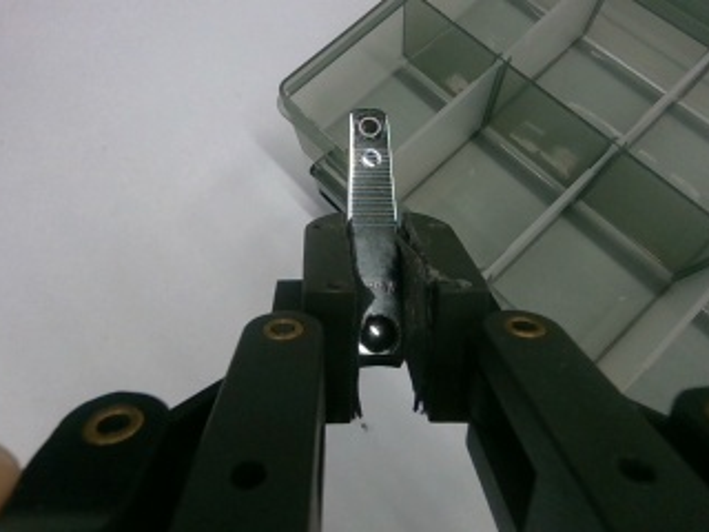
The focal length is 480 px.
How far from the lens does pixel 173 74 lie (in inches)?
8.85

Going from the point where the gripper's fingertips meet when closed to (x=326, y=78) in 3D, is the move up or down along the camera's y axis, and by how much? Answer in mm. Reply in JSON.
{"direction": "up", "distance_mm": 78}

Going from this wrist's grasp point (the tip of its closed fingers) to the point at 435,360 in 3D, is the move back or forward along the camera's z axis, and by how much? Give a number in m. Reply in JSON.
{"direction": "back", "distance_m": 0.031}

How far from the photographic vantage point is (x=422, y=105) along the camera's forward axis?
208mm

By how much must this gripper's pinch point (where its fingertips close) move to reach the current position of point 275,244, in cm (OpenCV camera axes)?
(-3.7, -1.5, 8.5)

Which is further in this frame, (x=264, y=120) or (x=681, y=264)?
(x=264, y=120)

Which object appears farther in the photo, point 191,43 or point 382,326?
point 191,43

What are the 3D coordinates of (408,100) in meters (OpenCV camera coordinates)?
(0.023, -0.071, 0.209)

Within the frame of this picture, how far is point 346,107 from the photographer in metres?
0.21

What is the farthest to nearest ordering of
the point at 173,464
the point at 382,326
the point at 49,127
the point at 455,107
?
the point at 49,127
the point at 455,107
the point at 382,326
the point at 173,464

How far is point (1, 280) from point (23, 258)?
0.042ft

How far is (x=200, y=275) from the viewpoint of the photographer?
0.20m

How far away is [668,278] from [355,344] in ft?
0.51

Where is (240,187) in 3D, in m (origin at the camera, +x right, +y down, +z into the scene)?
(-0.049, -0.034, 0.205)

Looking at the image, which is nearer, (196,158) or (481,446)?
(481,446)

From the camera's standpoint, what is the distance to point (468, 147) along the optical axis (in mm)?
203

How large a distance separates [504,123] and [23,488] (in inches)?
7.47

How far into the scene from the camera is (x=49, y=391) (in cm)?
18.5

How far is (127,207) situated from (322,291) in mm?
160

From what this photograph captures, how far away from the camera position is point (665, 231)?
168 mm

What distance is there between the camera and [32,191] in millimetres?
211

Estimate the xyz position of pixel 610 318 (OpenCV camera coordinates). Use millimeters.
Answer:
(94, 19, 180)

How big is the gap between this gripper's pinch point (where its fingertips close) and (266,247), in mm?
95

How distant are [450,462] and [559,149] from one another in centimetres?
11.9

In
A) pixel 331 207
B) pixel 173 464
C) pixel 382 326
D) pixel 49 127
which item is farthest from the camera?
pixel 49 127

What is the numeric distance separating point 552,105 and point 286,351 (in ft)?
0.45

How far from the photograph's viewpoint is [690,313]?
5.50 inches
